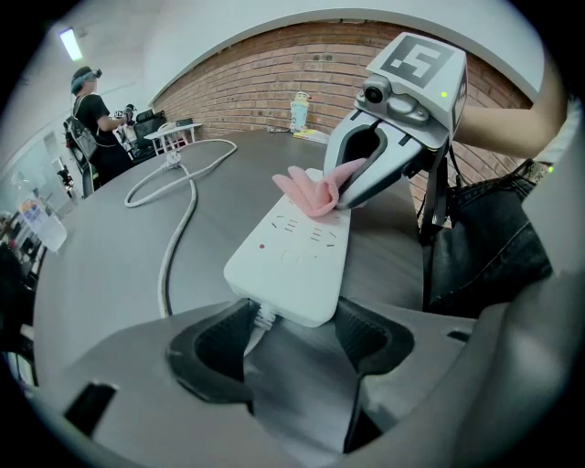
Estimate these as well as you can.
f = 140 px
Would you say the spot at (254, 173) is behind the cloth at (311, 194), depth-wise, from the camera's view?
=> yes
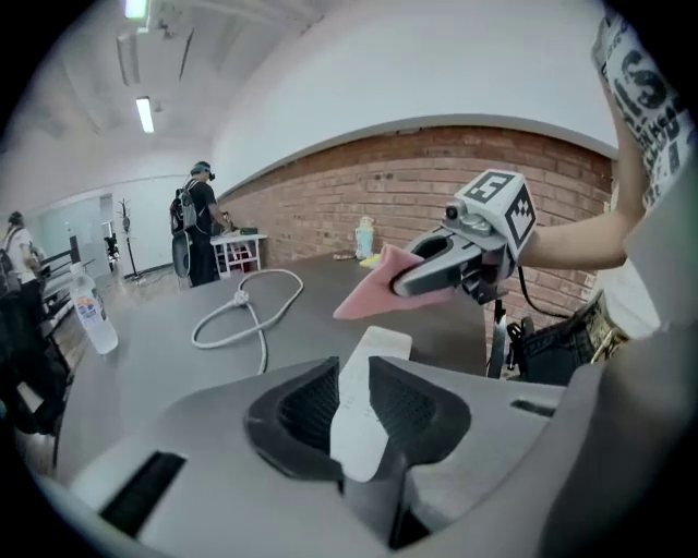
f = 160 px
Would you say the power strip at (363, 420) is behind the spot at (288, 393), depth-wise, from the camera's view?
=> yes
